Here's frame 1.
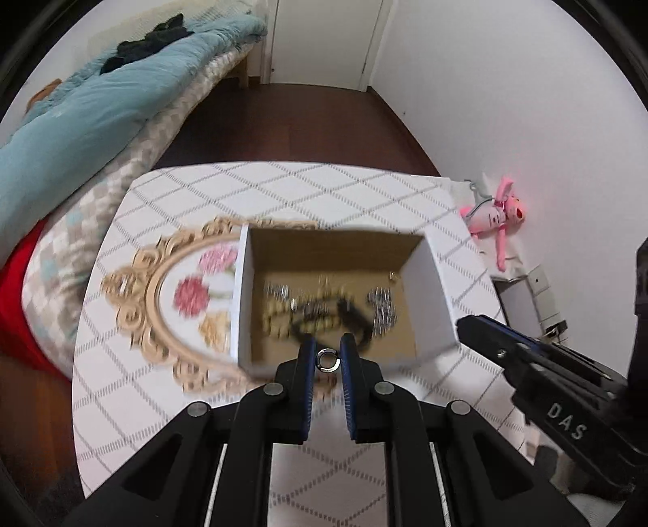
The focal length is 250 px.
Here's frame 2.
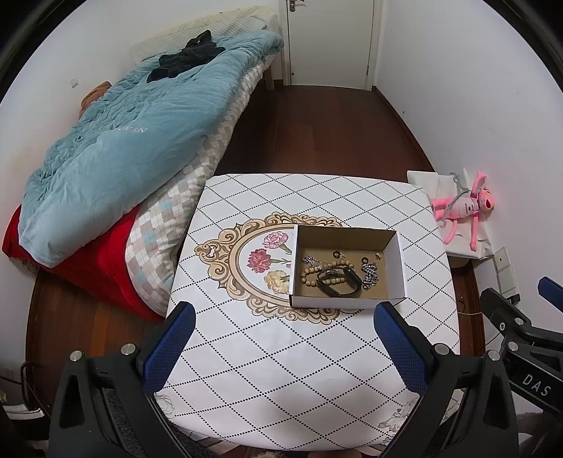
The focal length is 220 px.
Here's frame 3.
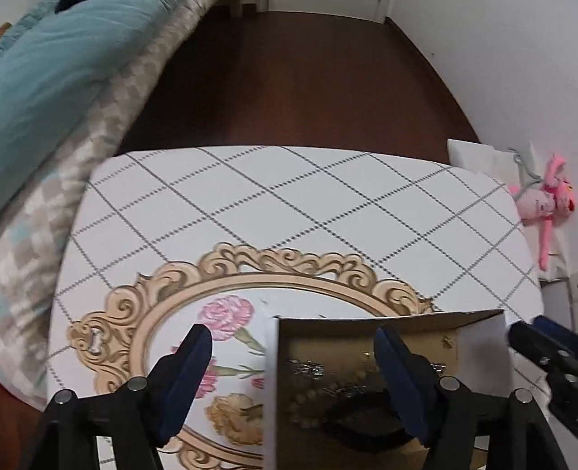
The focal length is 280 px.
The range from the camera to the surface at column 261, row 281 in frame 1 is 259 mm.
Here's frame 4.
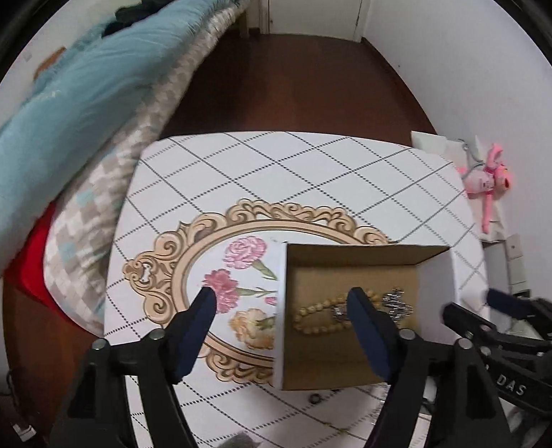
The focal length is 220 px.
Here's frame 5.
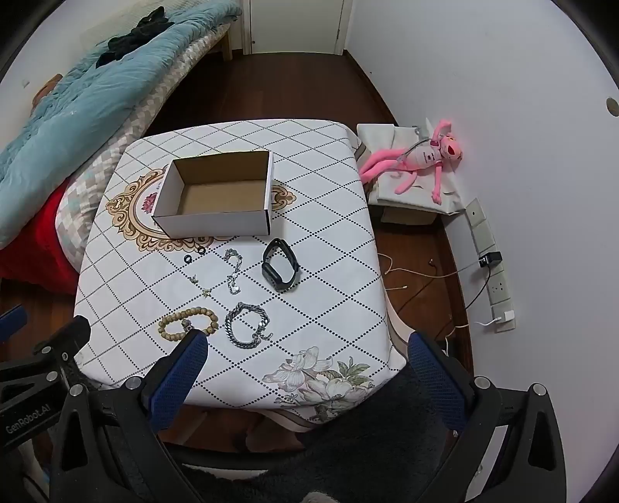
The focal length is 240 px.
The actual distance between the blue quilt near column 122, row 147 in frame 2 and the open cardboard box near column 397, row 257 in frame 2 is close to 613 mm.
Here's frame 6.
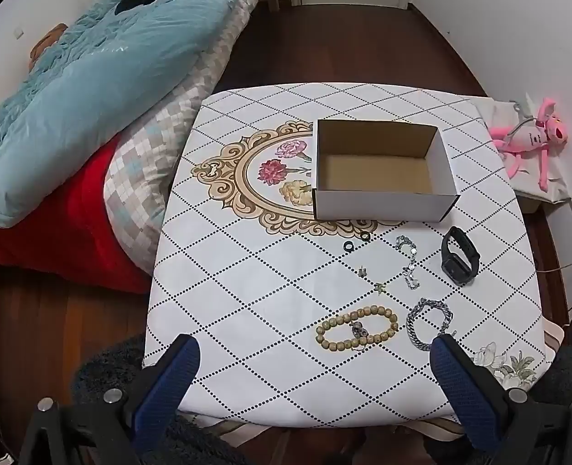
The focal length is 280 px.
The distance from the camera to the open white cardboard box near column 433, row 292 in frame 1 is 223 mm.
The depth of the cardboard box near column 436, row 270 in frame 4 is 194 mm.
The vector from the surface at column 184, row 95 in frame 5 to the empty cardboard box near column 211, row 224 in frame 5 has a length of 1624 mm.
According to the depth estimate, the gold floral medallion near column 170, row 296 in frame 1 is 232 mm from the camera.
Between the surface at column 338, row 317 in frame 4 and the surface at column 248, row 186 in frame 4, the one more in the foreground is the surface at column 338, row 317 in frame 4.
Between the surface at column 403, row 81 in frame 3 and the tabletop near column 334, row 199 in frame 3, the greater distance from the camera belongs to the surface at column 403, row 81 in frame 3.
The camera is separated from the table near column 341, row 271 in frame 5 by 363 mm.
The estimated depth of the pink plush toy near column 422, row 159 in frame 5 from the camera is 741 mm.
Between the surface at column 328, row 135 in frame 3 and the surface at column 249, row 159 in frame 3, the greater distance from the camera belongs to the surface at column 328, row 135 in frame 3.
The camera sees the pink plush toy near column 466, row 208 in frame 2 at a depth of 651 mm.
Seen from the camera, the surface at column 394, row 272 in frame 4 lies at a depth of 233 mm.
